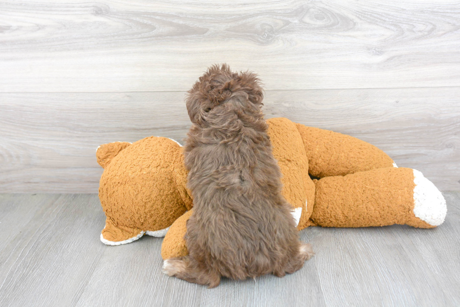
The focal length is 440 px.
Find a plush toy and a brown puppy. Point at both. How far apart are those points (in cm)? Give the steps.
Plush toy: at (298, 155), depth ≈ 75.5 cm
Brown puppy: at (234, 188), depth ≈ 62.3 cm
Gap across the image ≈ 12.1 cm
Depth gap = 75.5 - 62.3 = 13.2 cm
Total distance = √(gap across the image² + depth gap²) = √(12.1² + 13.2²) = 17.9 cm
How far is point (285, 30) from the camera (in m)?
0.806
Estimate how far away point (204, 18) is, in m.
0.804
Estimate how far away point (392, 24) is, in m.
0.800
